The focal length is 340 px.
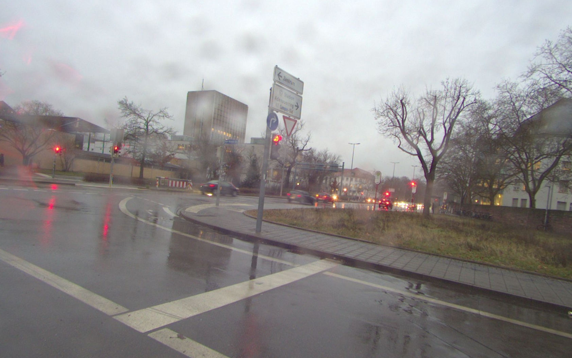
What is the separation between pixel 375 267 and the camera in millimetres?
8201

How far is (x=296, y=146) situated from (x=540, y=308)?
7.61 m

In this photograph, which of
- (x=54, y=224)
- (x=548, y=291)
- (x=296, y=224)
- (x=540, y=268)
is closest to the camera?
(x=548, y=291)

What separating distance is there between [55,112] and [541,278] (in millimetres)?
48036

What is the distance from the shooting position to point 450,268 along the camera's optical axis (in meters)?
8.66

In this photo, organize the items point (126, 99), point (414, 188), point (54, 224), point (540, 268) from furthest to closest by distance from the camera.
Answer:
point (126, 99) → point (414, 188) → point (540, 268) → point (54, 224)

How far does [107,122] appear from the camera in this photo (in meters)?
49.7

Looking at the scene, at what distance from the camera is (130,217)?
436 inches

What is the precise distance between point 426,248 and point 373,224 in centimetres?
292

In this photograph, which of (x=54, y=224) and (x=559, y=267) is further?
(x=559, y=267)

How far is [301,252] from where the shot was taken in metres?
9.13

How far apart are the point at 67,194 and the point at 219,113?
9069 mm

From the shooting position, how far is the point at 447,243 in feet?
39.2

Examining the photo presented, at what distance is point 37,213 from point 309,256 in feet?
25.4

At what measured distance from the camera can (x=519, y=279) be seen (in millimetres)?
8322

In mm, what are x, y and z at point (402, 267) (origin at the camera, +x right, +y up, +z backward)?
(2799, -2050, -8122)

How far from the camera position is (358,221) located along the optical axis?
15.3 meters

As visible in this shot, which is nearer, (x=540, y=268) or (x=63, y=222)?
(x=63, y=222)

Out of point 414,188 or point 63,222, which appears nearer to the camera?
point 63,222

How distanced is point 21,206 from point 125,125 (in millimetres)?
46182

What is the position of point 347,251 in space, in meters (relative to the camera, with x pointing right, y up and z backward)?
(1.68, -1.93, -9.19)

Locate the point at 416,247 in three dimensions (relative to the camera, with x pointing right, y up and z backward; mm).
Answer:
(4133, -2102, -10745)

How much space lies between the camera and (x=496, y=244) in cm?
1255
